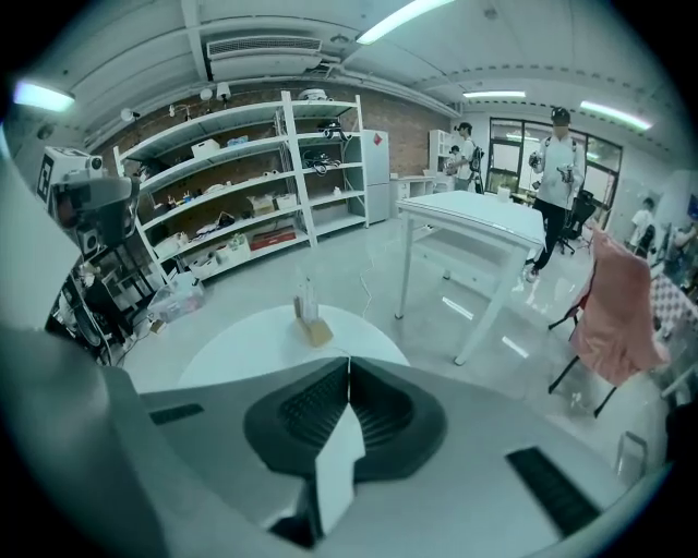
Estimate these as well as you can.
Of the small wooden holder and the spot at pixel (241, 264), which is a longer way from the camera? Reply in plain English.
My answer is the spot at pixel (241, 264).
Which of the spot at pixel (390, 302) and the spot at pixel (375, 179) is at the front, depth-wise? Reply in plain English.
The spot at pixel (390, 302), I think.
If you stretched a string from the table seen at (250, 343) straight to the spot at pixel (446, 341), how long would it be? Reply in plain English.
Close to 1.05 metres.
